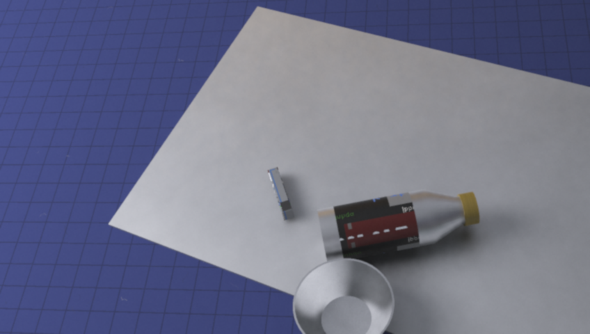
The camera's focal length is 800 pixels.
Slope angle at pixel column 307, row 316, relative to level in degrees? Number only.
58
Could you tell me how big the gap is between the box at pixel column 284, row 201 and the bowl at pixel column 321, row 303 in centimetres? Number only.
8.0
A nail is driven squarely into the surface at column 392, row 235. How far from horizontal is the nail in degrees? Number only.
34
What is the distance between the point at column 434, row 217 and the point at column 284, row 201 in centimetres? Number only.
15.1
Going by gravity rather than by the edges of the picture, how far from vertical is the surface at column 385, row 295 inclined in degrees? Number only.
31
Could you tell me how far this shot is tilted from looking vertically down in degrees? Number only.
37
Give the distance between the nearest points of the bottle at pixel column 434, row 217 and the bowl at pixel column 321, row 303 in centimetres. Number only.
0.6
